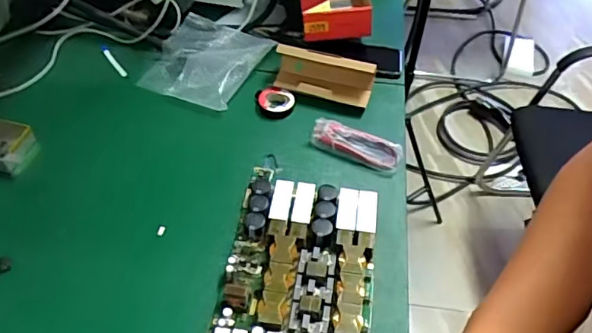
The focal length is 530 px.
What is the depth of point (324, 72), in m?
0.899
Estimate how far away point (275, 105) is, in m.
0.913
